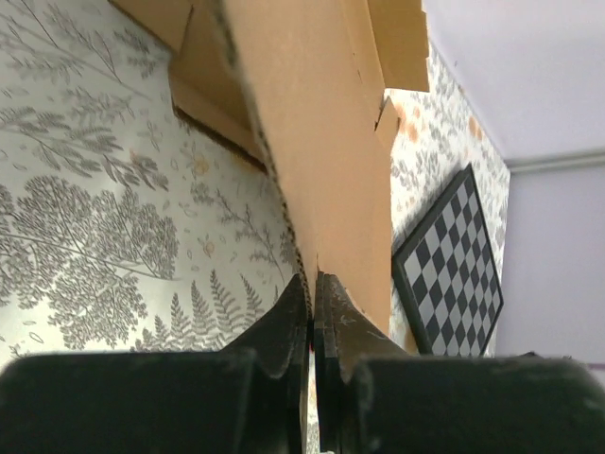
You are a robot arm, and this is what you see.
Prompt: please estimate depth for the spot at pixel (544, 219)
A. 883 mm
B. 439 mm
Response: A. 883 mm

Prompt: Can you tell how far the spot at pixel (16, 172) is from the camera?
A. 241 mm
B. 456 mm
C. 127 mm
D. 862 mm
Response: A. 241 mm

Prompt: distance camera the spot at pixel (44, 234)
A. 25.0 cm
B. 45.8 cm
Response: A. 25.0 cm

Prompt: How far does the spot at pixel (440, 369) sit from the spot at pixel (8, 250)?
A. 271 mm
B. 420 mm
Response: A. 271 mm

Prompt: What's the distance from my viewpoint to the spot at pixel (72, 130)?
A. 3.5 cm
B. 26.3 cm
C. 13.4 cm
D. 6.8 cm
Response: B. 26.3 cm

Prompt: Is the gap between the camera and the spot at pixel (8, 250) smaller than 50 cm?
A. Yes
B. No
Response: A. Yes

